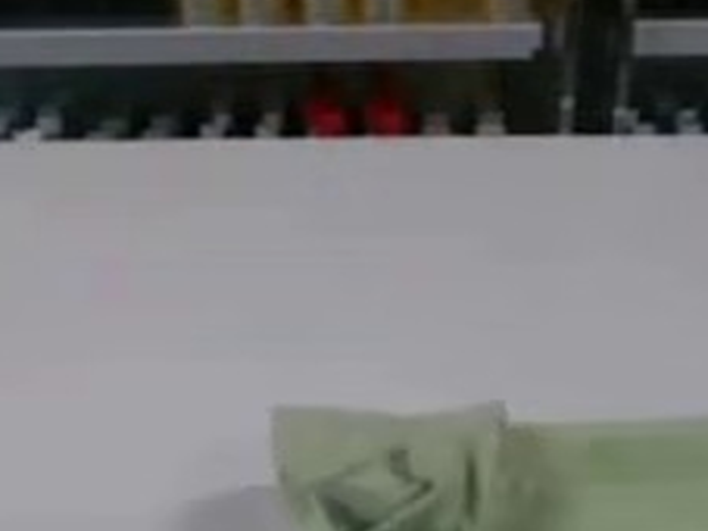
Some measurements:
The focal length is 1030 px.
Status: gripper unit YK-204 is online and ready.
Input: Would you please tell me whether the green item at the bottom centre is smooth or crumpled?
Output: It is crumpled.
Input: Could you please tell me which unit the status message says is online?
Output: YK-204
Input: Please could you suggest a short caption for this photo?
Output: Pale surface before blurry stocked shelves
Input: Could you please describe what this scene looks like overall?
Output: A plain, pale surface fills most of the view, with a crumpled light green item at the bottom edge and a flatter green area to its right. Along the top are blurry shelves holding rows of items, including two bright red ones.
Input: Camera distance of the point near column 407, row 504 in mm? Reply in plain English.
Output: Estimated at 262 mm.
